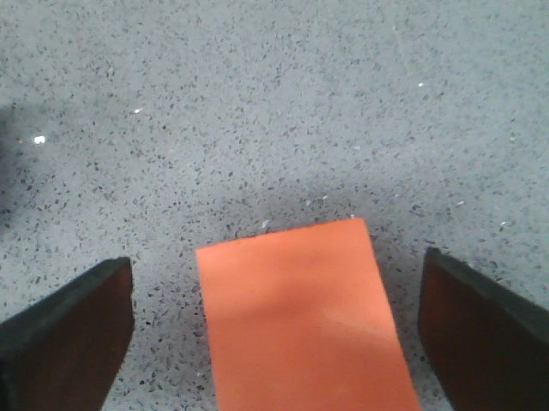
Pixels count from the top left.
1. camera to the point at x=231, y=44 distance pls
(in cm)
The point at x=231, y=44 sits about 25.2 centimetres away.
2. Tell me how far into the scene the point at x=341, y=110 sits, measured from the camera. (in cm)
I'd say 23.5 centimetres.
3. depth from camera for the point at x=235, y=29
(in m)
Close to 0.257 metres.
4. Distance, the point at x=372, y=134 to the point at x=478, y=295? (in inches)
6.2 inches or so.
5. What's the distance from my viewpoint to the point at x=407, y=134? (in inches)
Around 9.1 inches.
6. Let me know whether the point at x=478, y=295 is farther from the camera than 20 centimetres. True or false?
False
